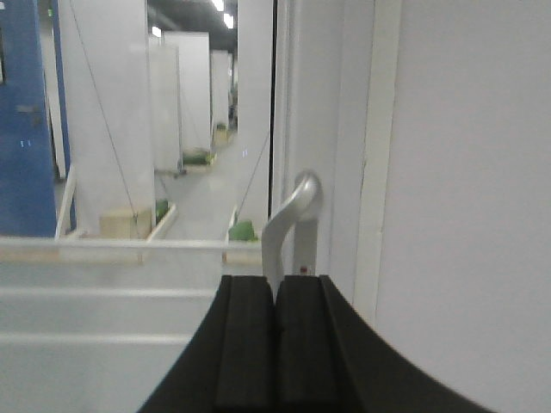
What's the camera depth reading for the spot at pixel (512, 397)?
567 millimeters
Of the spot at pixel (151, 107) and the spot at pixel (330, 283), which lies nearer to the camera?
The spot at pixel (330, 283)
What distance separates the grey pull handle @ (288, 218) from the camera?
450 millimeters
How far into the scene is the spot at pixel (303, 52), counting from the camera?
453 millimeters
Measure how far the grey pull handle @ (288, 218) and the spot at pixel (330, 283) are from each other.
336 millimeters
